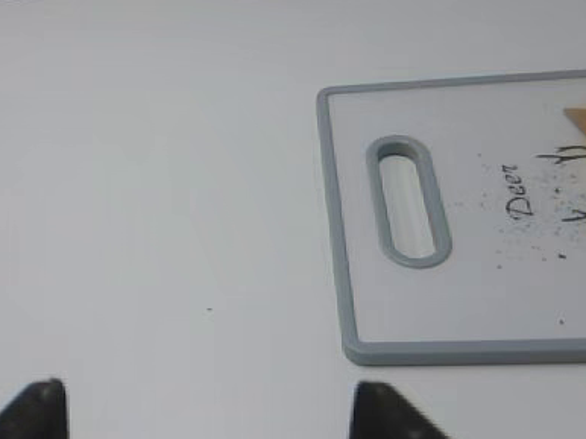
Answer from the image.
Query: i wonder if the handle at (400, 146) is wider than 0.8 inches
Reply YES or NO.
Result: YES
Query: How far apart, point to point, are the board at (515, 272) and the handle at (400, 146)? Roughly is fine.
Result: In the real scene, the board at (515, 272) and the handle at (400, 146) are separated by 5 inches, point to point.
